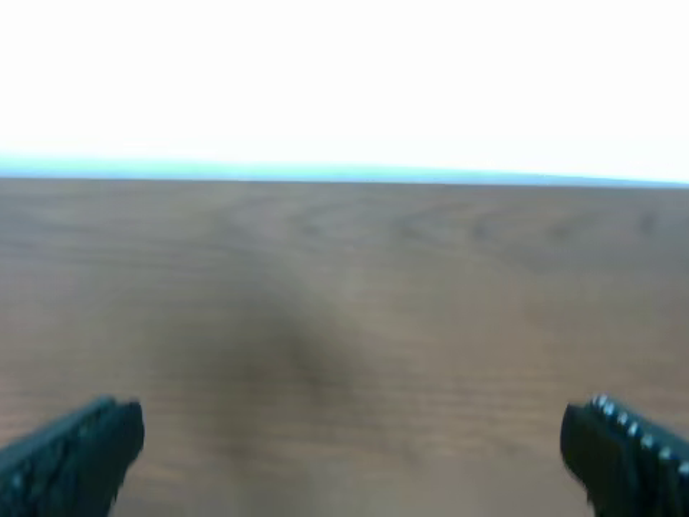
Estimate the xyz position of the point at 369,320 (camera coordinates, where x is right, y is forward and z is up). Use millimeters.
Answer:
(24, 445, -59)

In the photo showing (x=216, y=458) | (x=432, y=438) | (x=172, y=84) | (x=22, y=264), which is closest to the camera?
(x=216, y=458)

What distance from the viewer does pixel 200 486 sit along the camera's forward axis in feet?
1.10

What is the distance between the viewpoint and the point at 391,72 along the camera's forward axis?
48.8 centimetres

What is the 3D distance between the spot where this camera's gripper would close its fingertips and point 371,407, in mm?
309

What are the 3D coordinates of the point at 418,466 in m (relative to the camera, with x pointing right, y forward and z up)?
(0.058, 0.364, -0.163)

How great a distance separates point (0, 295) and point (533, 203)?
22.97 inches

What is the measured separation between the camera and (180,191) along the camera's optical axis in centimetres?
52.2

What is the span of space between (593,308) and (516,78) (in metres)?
0.27

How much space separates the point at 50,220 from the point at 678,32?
0.69m

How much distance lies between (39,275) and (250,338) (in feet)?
0.67

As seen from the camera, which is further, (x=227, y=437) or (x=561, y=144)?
(x=561, y=144)

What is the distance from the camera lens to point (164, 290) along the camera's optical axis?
0.44 meters

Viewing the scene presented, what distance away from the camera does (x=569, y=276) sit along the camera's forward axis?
1.703 ft

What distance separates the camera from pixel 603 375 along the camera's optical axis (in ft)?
1.44

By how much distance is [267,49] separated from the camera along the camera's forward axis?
17.89 inches

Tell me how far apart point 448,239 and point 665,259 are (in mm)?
279

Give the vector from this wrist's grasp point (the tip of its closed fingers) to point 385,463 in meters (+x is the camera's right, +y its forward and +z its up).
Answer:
(0.031, 0.268, -0.126)

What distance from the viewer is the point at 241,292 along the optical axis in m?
0.45

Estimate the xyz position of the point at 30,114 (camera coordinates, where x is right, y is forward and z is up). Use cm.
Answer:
(-31.9, 47.9, 14.7)

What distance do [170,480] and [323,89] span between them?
1.273 feet

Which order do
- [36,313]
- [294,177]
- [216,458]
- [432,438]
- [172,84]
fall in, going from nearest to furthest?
[216,458]
[432,438]
[36,313]
[172,84]
[294,177]

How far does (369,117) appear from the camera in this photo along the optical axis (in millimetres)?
527

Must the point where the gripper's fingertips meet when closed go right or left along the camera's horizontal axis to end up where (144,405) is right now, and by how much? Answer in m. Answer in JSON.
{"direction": "left", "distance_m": 0.158}

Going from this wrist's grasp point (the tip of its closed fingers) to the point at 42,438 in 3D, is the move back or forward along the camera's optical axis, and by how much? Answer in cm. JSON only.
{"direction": "back", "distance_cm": 2.2}

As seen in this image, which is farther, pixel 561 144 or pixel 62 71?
pixel 561 144

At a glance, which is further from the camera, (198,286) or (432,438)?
(198,286)
